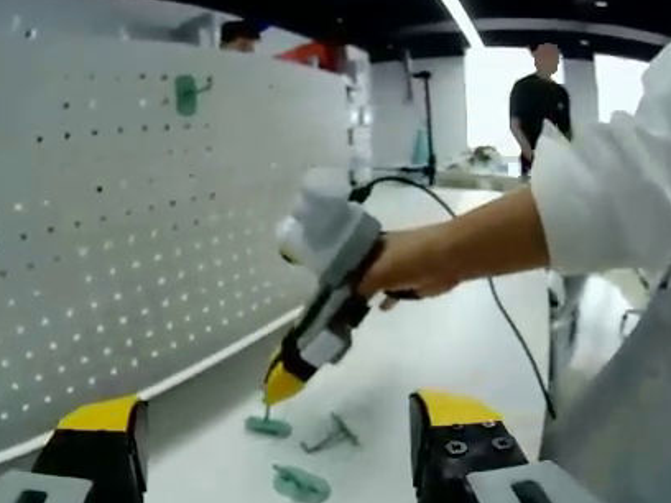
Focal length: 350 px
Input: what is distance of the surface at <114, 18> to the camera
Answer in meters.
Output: 1.951 meters
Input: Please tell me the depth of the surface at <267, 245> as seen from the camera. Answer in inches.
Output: 17.7 inches
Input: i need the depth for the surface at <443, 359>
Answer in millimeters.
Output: 413 millimeters
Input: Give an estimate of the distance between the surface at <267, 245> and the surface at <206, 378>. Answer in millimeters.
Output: 187 millimeters
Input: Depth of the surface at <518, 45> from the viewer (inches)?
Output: 153.9 inches
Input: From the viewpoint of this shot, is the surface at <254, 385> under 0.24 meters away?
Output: no
